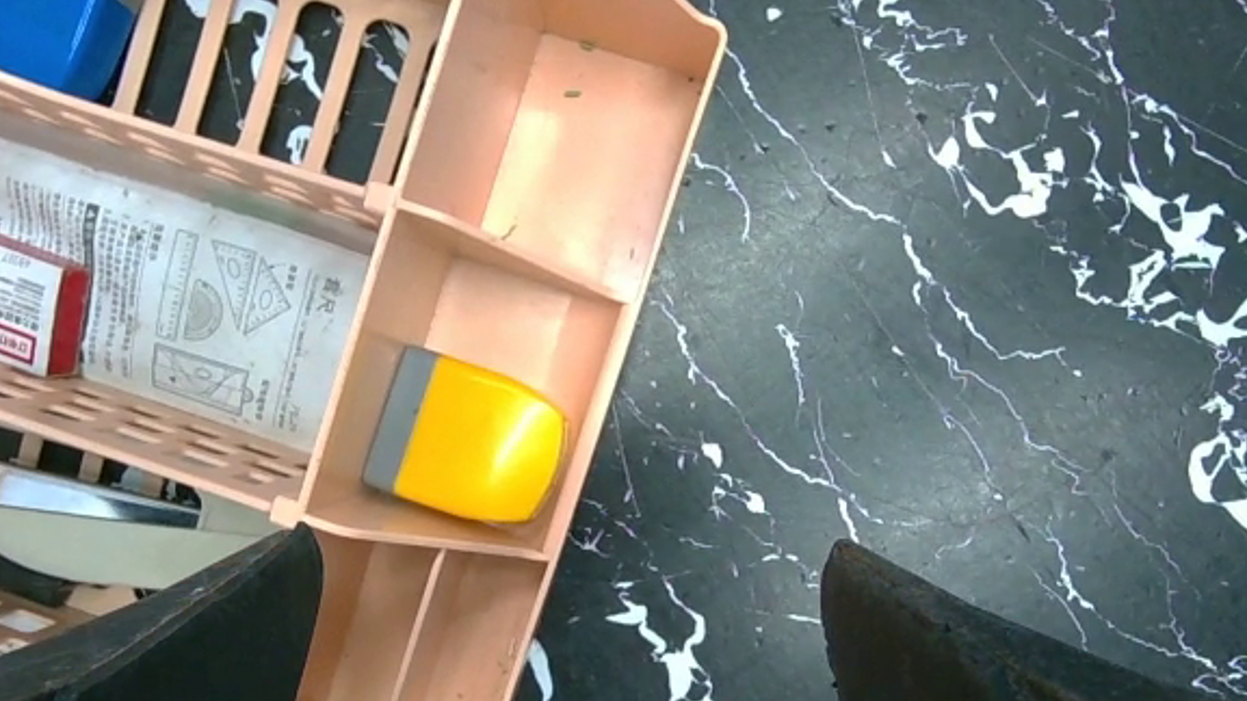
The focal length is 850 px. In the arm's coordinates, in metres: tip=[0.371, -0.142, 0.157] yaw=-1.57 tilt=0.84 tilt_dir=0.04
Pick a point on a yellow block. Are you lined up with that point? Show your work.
Yellow block: at (466, 438)
Going straight down, the gripper lands at: (590, 489)
Error right in the picture: about -0.033 m
Error up in the picture: about 0.019 m
Picture right, in the arm's axes = (cos(yaw), sin(yaw)) = (cos(-1.57), sin(-1.57)) = (0.001, -1.000)
Picture up, in the arm's axes = (-sin(yaw), cos(yaw)) = (1.000, 0.001)
Move = error right * picture right + error up * picture up = -0.033 * (0.001, -1.000) + 0.019 * (1.000, 0.001) = (0.019, 0.033) m
Goal = tip + move = (0.371, -0.142) + (0.019, 0.033) = (0.390, -0.109) m
Distance to move = sqrt(0.019^2 + 0.033^2) = 0.038 m
Lined up (within 0.02 m)? 0.038 >= 0.02, so no
